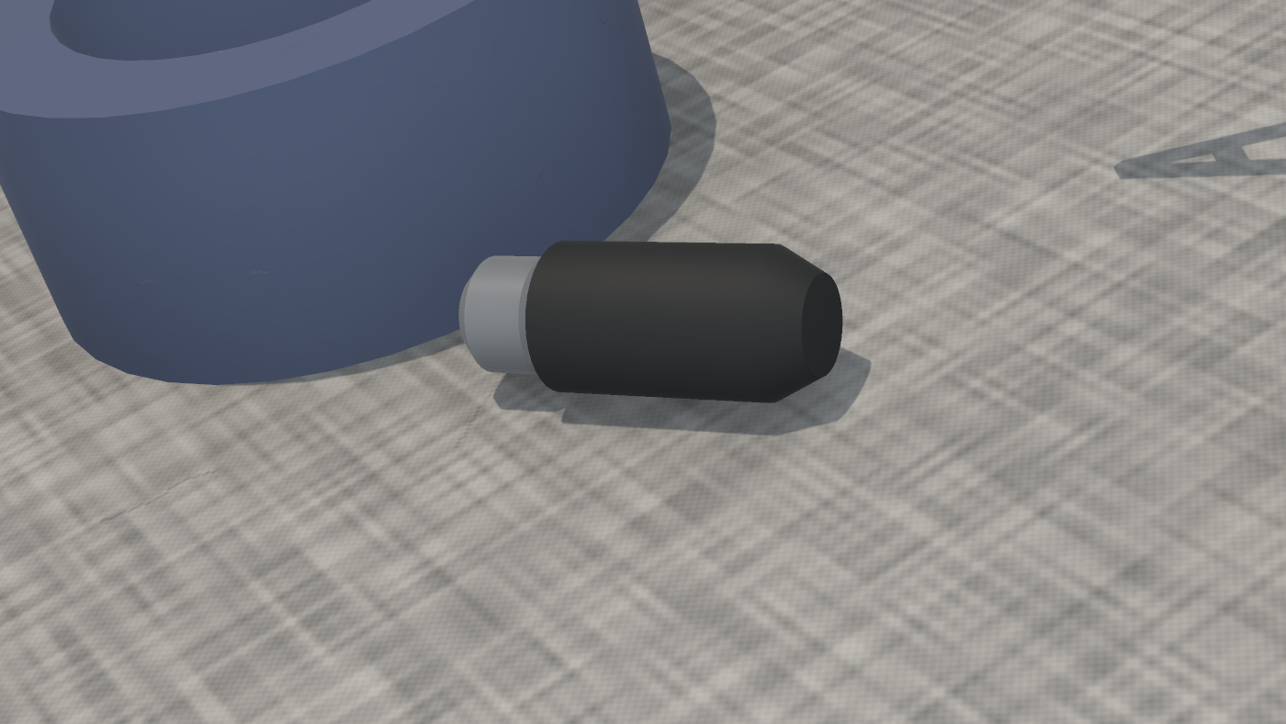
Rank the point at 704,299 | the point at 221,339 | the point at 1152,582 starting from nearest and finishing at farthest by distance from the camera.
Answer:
1. the point at 1152,582
2. the point at 704,299
3. the point at 221,339

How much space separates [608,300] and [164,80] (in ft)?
0.257

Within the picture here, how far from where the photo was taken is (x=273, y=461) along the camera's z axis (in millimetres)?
328

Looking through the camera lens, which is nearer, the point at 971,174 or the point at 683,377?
the point at 683,377

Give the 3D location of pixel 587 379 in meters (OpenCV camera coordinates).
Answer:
(-0.008, 0.002, 0.311)

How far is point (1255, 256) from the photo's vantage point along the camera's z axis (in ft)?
1.013

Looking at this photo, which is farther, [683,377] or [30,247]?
[30,247]

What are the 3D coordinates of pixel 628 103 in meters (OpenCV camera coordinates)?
(-0.002, -0.042, 0.360)

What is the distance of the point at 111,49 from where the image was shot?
38.8 cm

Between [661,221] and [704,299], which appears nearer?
[704,299]

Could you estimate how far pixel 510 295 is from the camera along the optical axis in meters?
0.315

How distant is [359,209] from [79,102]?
0.146 ft

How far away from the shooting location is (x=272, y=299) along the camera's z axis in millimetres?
338

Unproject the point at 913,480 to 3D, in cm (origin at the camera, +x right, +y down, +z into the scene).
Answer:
(3.5, 1.5, 28.6)

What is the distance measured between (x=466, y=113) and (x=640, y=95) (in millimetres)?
43

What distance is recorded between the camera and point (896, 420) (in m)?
0.298

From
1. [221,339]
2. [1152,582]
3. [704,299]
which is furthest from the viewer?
[221,339]

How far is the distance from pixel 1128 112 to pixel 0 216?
21.0cm

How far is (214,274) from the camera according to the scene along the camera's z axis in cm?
33.7

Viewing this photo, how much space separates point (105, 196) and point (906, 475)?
12.9 centimetres

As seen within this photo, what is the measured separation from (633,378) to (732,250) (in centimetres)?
2.2

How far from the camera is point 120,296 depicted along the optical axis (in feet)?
1.140

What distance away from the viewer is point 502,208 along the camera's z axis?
342 mm
